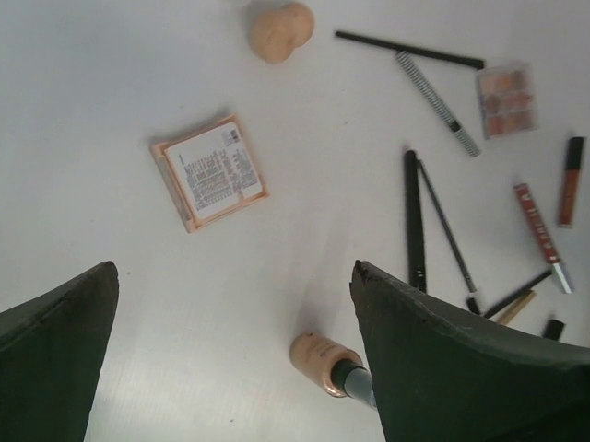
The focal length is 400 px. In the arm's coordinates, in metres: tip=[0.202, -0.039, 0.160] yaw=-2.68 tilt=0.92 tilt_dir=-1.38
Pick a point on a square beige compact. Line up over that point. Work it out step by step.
Square beige compact: pixel (505, 92)
Spot straight below the gripper: (168, 245)
Gap right in the picture ~ 0.347 m
Gap up in the picture ~ 0.149 m
Picture right, in the arm's axes = (cos(yaw), sin(yaw)) = (cos(-2.68), sin(-2.68)) = (-0.895, -0.445)
Picture up, in the arm's axes = (-sin(yaw), cos(yaw)) = (0.445, -0.895)
Move = gap right * picture right + gap up * picture up = 0.347 * (-0.895, -0.445) + 0.149 * (0.445, -0.895) = (-0.244, -0.288) m
Target = tip + move = (0.202, -0.039) + (-0.244, -0.288) = (-0.042, -0.327) m
Distance to move = sqrt((-0.244)**2 + (-0.288)**2) = 0.377 m
Lined up to begin with (within 0.02 m)? 0.377 >= 0.02, so no
